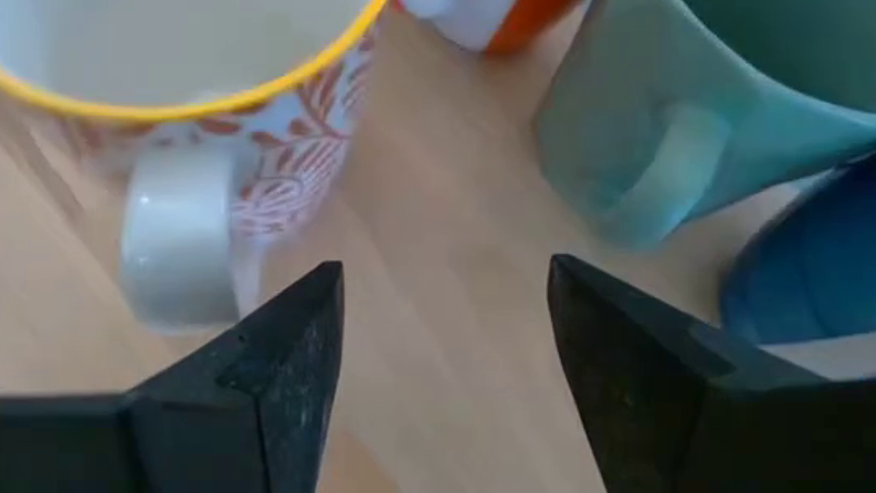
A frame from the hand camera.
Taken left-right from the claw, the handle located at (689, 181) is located 69mm to the right.
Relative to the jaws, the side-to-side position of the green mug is 73mm to the right.
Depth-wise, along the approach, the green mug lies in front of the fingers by 36mm.
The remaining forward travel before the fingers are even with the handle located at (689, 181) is 40mm.
